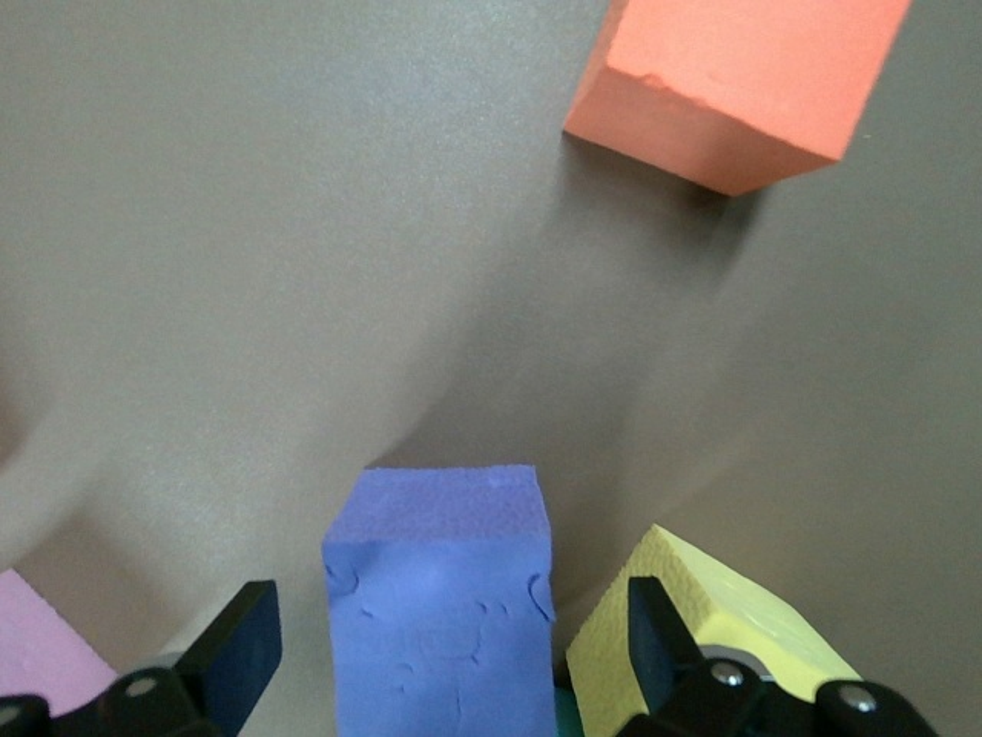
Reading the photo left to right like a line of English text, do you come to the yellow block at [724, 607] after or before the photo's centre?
after
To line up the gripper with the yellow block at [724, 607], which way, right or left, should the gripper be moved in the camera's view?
right
